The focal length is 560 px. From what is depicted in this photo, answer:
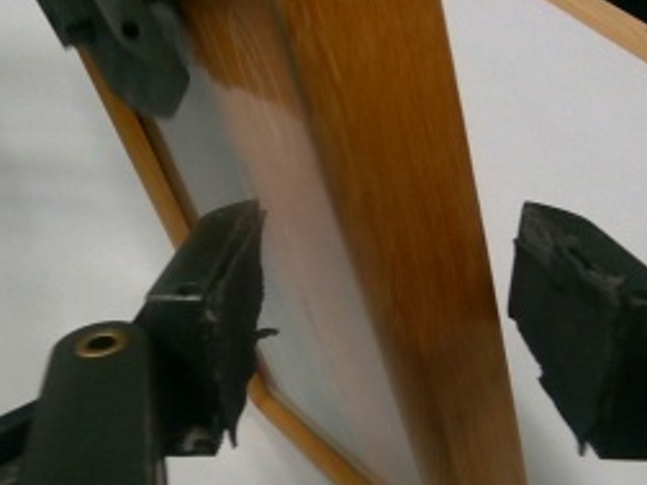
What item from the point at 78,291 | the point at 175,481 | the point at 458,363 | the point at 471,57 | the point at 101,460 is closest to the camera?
the point at 101,460

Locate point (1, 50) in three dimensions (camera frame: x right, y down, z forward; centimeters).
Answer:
(-22.0, -13.2, 37.7)

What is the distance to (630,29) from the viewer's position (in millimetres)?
472

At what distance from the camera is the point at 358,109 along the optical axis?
6.9 cm

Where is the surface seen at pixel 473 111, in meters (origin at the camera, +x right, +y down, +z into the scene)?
(0.097, -0.085, 0.357)

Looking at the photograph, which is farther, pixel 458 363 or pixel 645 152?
pixel 645 152

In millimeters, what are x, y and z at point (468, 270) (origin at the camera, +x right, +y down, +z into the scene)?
(23, 4, 87)

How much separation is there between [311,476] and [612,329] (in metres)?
0.166

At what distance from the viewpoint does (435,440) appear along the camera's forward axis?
9.7 centimetres

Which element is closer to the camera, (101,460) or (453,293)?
(101,460)

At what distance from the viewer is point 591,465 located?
0.715 feet

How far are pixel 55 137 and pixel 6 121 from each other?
0.114 ft

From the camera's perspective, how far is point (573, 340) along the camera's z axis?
8.0cm

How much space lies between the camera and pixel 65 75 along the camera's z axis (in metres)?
0.363

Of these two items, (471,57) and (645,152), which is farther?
(471,57)

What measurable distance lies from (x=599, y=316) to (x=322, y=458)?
153mm

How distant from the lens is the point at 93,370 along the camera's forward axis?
0.204 feet

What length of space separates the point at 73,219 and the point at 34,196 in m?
0.029

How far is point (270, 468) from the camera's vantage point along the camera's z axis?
0.213m

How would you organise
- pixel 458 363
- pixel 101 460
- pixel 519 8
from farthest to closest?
pixel 519 8 > pixel 458 363 > pixel 101 460

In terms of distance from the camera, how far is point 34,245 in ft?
0.900

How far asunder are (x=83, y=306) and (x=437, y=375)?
0.674 ft

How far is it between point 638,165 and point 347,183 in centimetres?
32.1
